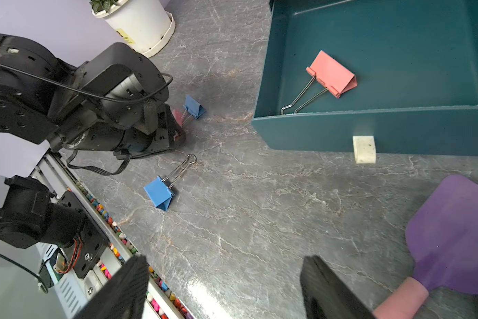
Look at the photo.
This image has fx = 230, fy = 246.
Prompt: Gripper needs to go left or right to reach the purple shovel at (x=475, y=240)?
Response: From what I can see, right.

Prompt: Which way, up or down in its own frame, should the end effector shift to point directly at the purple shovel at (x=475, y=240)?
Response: It's down.

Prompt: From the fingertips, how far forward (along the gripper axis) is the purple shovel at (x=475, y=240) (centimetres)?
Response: The purple shovel at (x=475, y=240) is 8.4 cm ahead.

